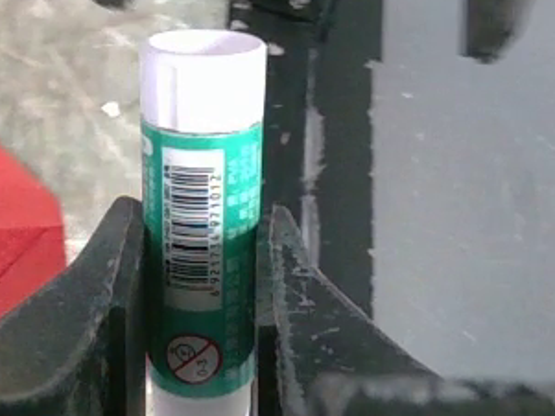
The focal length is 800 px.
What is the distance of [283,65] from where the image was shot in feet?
1.861

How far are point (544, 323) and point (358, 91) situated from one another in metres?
0.222

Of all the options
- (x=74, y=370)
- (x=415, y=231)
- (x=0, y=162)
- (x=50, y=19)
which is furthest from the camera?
(x=415, y=231)

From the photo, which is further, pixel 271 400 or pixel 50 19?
pixel 50 19

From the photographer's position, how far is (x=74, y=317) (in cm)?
9.1

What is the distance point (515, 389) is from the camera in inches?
1.38

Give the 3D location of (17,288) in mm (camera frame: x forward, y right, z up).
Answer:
(454, -148, -45)

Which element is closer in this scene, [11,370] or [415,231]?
[11,370]

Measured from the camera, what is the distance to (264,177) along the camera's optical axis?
541 millimetres

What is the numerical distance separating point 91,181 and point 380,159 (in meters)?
0.213

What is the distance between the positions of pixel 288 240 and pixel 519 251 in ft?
1.742

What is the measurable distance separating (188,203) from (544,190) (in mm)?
573

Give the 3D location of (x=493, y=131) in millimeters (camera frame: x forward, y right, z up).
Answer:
(639, 172, 62)

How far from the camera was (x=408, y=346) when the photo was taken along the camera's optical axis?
0.556 meters

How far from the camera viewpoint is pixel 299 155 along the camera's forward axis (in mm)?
555

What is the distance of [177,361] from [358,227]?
48.4 cm

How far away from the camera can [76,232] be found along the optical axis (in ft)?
1.572

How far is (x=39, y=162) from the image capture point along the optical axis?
0.479 metres

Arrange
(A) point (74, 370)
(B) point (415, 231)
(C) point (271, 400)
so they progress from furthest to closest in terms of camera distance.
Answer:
(B) point (415, 231), (A) point (74, 370), (C) point (271, 400)

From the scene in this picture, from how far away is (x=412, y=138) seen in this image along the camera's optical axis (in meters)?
0.601

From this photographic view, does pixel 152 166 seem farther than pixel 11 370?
Yes

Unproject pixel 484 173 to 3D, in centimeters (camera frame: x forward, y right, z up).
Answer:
(62.3, 15.9, 2.7)
